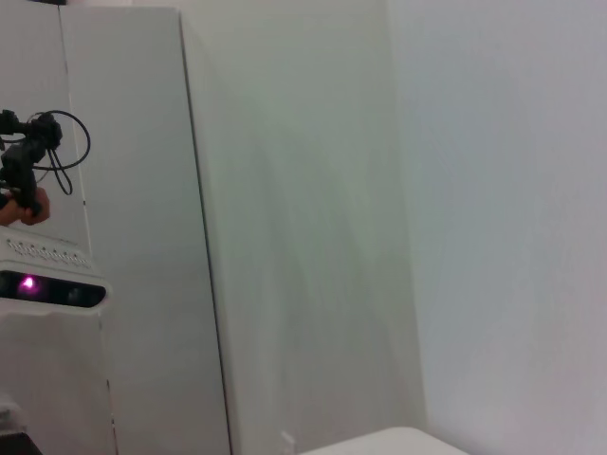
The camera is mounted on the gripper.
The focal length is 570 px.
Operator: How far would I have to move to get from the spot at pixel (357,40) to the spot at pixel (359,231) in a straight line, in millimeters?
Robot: 342 mm
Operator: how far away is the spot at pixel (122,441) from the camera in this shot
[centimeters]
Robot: 177.1 cm
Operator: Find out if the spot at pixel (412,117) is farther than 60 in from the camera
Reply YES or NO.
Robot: NO
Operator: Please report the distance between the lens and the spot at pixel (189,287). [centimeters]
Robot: 182.2 cm
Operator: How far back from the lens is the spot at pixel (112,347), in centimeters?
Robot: 174.5 cm
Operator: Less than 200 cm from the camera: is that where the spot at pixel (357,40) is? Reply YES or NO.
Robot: YES
